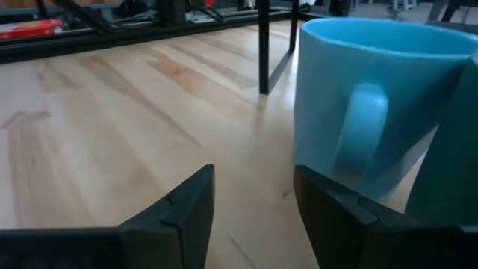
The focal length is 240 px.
Suppose the gripper picks items starting from the bottom of the frame and working up. Which of the matte light blue faceted mug near (381, 66) or the teal mug near (442, 204) does it pick first?

The teal mug.

To drag the teal mug near (442, 204) toward the centre of the photo, which way should it be pulled, left or right?

Left.

If you stood beside the camera facing the same way as the lens, which side is the matte light blue faceted mug near (381, 66) on, right or left?

Right.

